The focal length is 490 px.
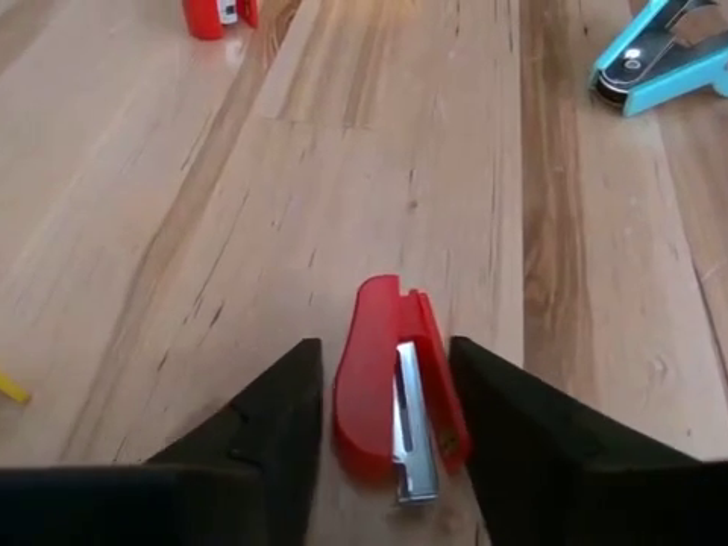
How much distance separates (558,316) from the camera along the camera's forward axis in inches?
4.47

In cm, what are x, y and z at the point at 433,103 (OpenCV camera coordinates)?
(2.1, -5.1, 14.9)

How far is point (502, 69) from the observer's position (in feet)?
0.522

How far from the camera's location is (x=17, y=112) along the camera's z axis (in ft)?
0.461

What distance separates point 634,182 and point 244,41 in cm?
12.7

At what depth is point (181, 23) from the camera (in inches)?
6.54

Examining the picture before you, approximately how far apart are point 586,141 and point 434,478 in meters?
0.106

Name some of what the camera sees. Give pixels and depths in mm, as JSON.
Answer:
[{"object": "small red stapler", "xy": [398, 398], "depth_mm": 90}]

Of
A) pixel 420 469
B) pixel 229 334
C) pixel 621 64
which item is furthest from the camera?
pixel 621 64

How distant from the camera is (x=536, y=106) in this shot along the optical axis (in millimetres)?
150

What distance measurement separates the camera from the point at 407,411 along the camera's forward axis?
0.090m

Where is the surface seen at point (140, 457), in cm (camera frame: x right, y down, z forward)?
(-4.3, 3.6, 9.3)

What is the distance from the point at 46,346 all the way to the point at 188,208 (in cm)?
4.6

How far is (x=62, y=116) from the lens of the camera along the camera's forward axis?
0.141 m

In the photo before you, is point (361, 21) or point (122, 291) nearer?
point (122, 291)

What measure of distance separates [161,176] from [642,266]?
125 millimetres

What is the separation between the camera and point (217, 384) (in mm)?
101

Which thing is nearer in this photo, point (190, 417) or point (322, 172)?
point (190, 417)
